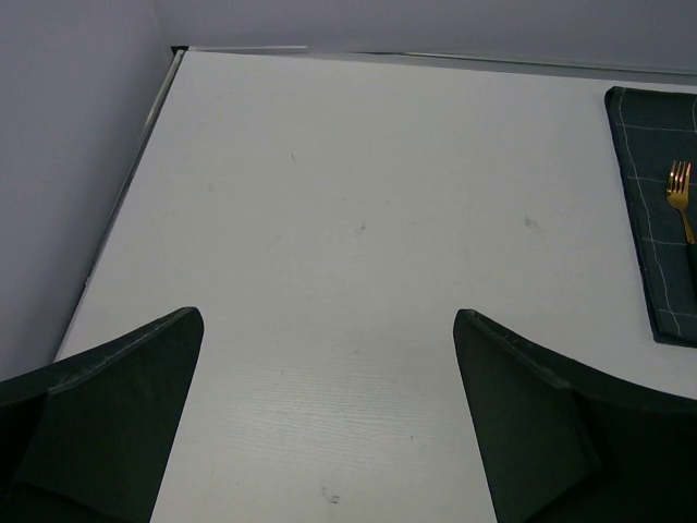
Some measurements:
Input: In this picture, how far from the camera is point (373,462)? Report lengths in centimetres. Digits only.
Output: 36.6
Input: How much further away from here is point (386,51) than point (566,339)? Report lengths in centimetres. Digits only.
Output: 22.6
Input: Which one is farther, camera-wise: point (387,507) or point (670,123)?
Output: point (670,123)
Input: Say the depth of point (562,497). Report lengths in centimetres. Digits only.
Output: 7.8
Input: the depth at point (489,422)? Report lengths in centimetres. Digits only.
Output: 11.6
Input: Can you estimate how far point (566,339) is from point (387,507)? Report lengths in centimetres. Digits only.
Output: 22.9
